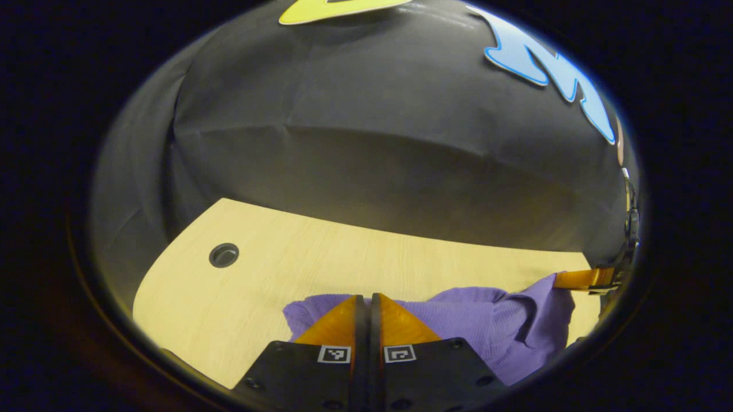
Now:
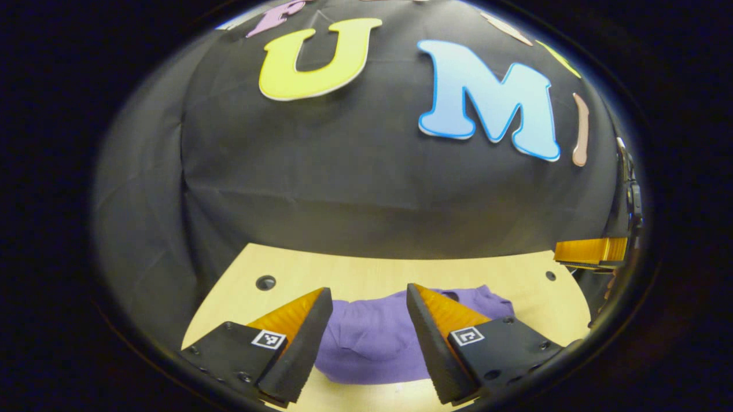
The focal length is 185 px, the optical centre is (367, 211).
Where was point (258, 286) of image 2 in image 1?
[213, 259]
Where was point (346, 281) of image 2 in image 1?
[349, 267]
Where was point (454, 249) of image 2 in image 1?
[503, 233]
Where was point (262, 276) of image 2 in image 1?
[222, 245]
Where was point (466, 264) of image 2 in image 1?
[508, 257]
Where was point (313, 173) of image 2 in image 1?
[325, 92]
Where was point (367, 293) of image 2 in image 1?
[381, 290]
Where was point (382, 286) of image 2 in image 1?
[405, 279]
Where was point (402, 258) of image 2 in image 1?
[433, 240]
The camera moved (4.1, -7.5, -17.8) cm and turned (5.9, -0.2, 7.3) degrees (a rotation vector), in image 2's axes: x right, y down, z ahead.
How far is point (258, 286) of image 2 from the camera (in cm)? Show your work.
Same point in image 1: (213, 259)
Lens distortion: too large to triangulate
Depth by eye ≈ 38.9 cm
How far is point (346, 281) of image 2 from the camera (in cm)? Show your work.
Same point in image 1: (349, 267)
Lens distortion: too large to triangulate
Depth by eye ≈ 44.4 cm
